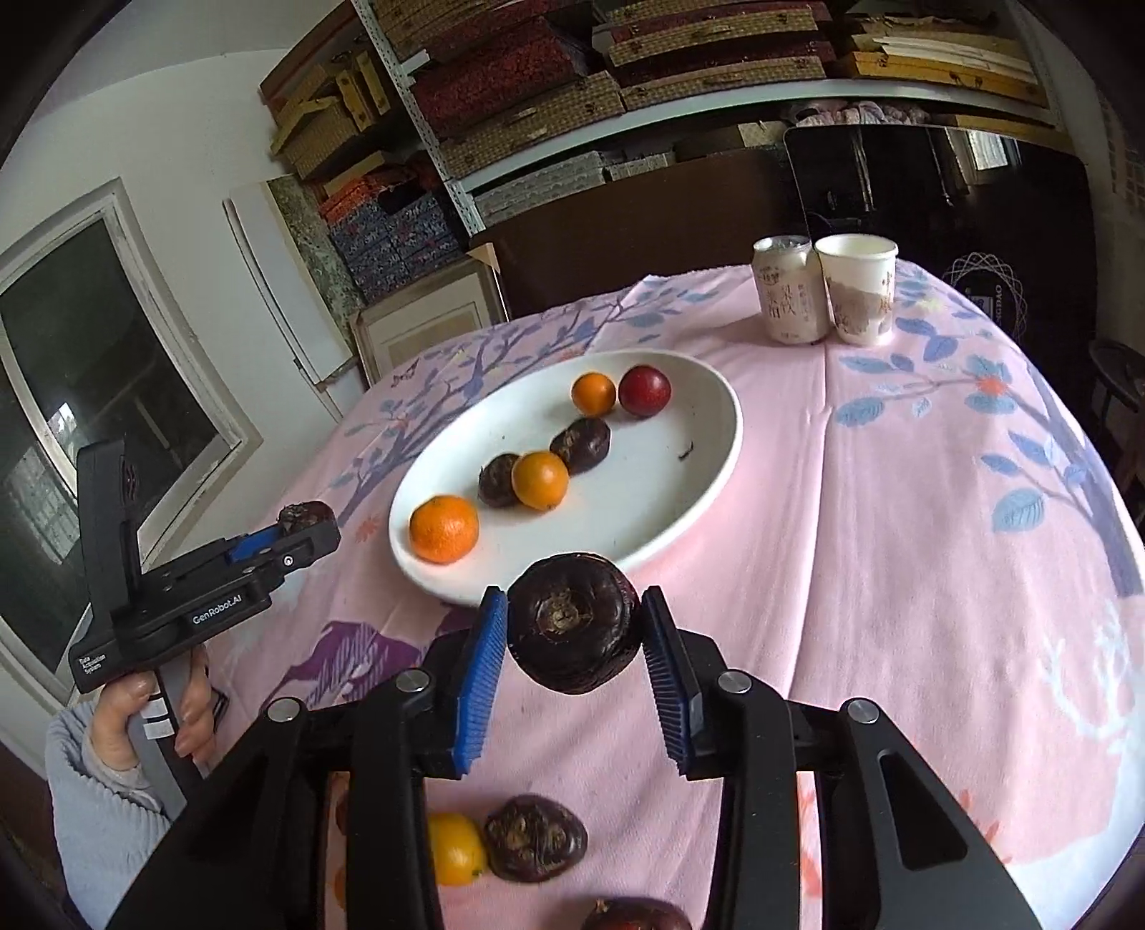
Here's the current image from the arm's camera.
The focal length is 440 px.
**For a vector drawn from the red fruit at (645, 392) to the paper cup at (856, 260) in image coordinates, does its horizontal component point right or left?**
right

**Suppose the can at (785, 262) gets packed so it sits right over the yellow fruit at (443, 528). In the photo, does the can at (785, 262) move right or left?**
left

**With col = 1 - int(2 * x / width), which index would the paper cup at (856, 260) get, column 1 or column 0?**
column 0

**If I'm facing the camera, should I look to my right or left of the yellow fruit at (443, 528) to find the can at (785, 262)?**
left

